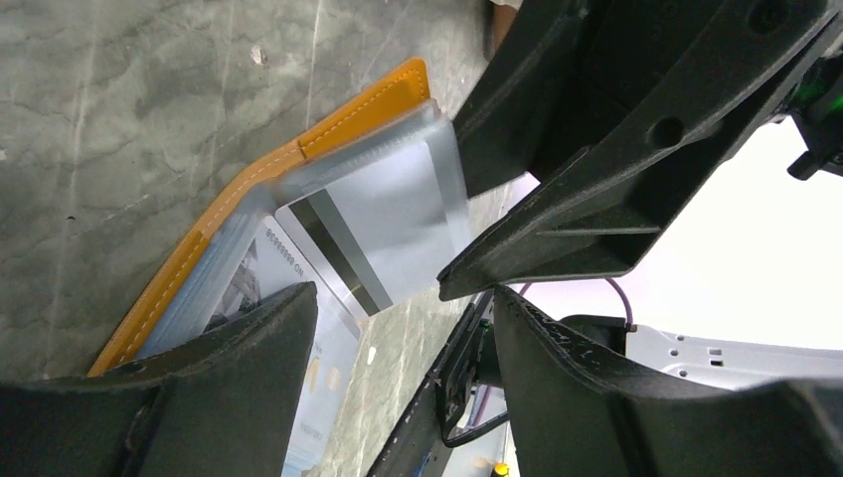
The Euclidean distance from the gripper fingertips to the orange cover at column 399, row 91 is 7.4 centimetres.
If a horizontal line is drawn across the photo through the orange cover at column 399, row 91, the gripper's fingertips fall below it.
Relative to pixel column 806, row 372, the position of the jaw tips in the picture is higher.
